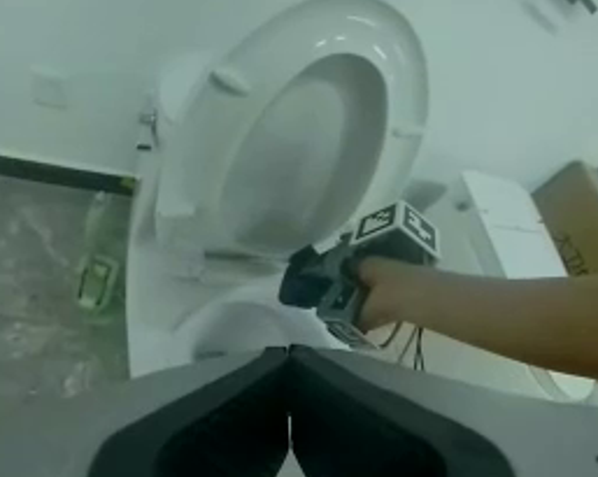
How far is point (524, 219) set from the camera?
3.285 feet

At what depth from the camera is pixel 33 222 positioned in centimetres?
79.6

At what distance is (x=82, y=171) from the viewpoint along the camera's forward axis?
845 mm

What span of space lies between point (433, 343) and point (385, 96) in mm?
847

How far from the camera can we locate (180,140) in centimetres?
38.5

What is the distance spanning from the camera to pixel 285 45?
0.331 m

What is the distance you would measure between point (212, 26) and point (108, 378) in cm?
79.1

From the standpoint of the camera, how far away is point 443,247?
99.5cm

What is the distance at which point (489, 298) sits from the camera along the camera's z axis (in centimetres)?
29.6

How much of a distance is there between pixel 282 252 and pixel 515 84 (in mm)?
799

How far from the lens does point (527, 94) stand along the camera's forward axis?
87.2 centimetres

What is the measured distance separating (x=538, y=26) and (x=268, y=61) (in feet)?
2.545

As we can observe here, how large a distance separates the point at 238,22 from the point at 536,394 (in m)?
1.072

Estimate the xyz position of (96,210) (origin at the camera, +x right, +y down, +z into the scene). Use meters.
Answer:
(-0.327, -0.037, 0.520)

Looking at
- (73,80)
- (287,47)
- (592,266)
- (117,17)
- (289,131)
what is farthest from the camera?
(592,266)

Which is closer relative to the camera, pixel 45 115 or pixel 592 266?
pixel 45 115

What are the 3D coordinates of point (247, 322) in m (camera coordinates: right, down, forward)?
(-0.082, 0.138, 0.575)

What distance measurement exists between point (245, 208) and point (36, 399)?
63.7 centimetres

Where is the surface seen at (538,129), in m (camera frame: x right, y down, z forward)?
(0.808, -0.337, 1.022)

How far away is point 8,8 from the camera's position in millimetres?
439

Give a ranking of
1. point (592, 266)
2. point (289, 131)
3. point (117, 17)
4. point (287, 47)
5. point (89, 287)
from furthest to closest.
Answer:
1. point (592, 266)
2. point (89, 287)
3. point (117, 17)
4. point (289, 131)
5. point (287, 47)

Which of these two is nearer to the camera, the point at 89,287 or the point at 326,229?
the point at 326,229

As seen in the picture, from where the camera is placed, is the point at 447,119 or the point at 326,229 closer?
the point at 326,229
